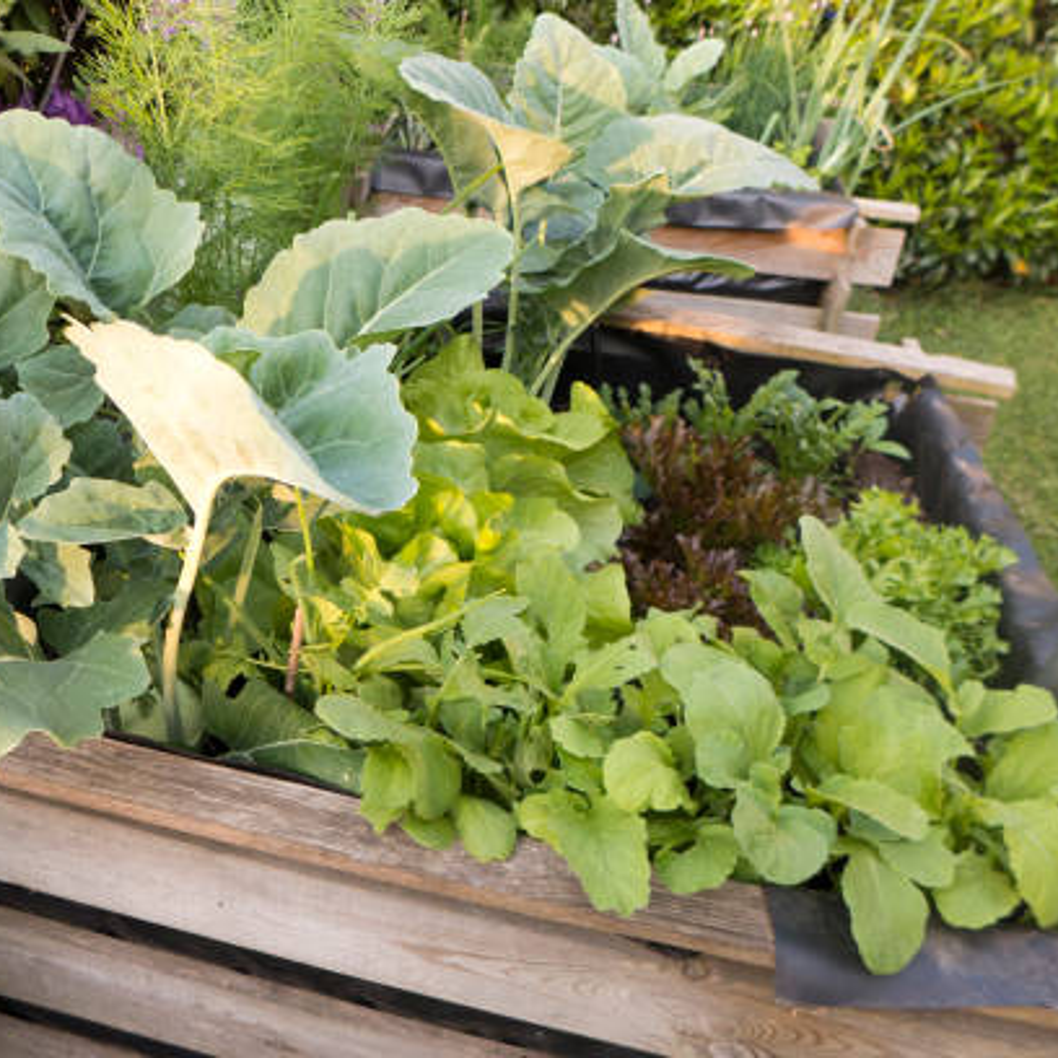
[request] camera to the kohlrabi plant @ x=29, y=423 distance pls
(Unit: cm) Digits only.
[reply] 73.8
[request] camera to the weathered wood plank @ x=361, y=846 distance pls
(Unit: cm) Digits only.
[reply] 79.4
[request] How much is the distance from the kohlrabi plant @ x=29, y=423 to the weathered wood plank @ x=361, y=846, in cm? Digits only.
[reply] 35.5
